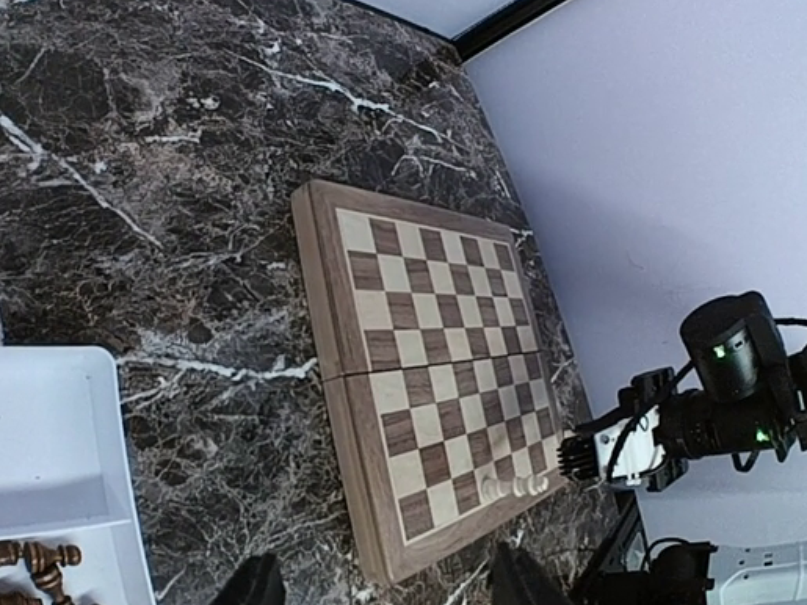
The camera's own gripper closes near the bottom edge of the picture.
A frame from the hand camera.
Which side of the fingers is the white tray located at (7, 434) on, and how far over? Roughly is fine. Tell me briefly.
Best guess: 18 cm left.
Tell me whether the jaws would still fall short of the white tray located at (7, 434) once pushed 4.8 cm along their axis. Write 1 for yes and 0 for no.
1
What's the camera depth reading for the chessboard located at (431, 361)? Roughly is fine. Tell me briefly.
About 41 cm from the camera.
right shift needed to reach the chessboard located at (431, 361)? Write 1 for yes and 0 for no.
1
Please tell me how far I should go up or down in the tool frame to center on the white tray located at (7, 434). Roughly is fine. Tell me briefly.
It's 6 cm down in the gripper's frame.
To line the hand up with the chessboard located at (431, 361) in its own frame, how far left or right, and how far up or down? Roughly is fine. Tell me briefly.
Shift 4 cm right and 13 cm down.
